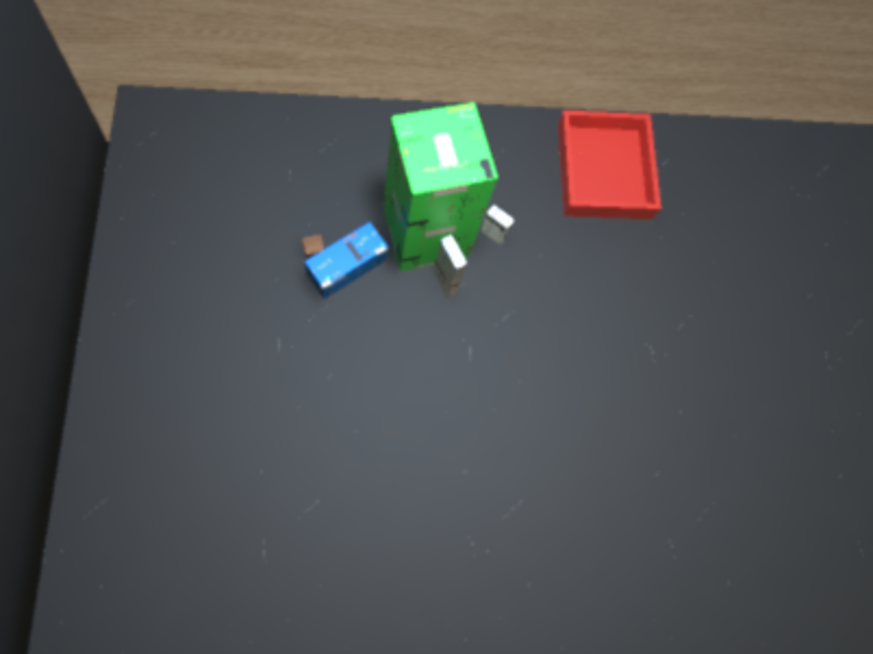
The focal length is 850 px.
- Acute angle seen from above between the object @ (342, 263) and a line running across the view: 36 deg
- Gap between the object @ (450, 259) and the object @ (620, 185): 197 millimetres
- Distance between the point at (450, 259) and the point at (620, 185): 330 millimetres
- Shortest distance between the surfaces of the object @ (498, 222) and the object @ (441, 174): 28 millimetres
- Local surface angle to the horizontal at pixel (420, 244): 90 deg
